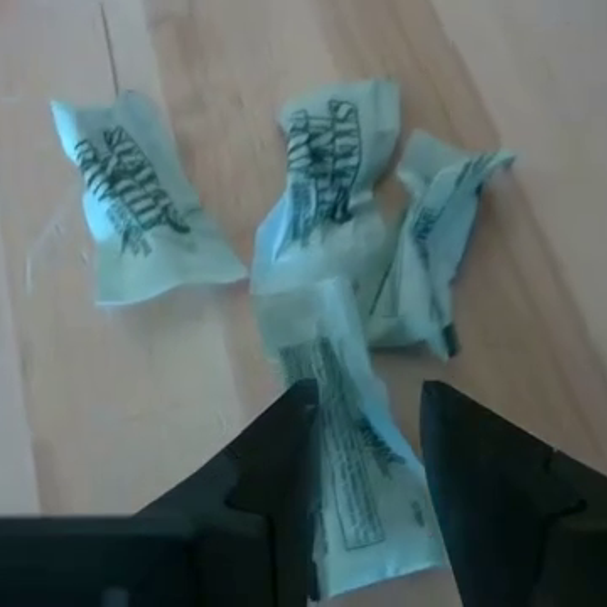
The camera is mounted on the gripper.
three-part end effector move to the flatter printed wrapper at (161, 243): 45 millimeters left, 28 millimeters up, 19 millimeters forward
